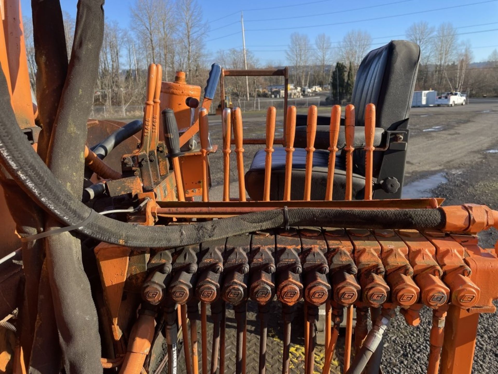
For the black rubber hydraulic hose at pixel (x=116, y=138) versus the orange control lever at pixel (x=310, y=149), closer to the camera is the orange control lever.
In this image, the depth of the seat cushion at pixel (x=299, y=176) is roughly 6 ft.
